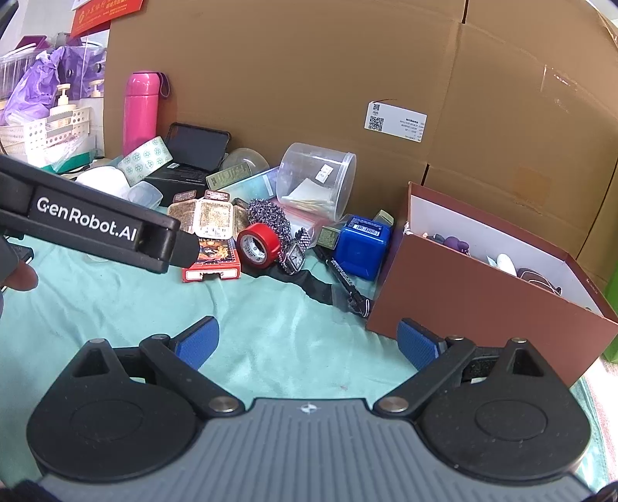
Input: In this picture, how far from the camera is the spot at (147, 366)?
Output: 7.7 cm
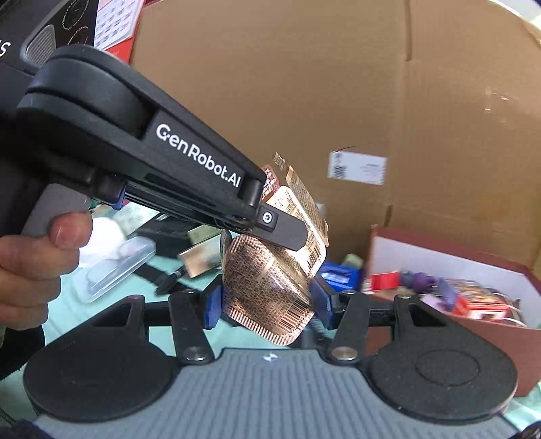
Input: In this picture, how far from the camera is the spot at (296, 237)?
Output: 12.4 cm
